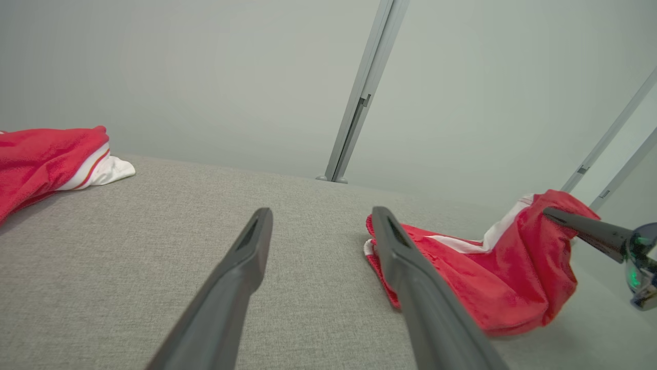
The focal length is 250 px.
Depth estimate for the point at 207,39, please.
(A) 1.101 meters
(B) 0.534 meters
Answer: (B)
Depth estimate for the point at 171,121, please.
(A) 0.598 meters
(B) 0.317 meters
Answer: (A)
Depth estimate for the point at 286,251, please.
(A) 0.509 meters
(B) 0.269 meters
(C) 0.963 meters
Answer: (B)
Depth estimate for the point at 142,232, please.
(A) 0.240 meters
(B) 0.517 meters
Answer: (A)
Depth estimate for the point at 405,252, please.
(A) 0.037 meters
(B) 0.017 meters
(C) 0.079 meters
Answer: (C)
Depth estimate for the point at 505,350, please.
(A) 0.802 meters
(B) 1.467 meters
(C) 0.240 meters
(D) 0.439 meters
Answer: (C)
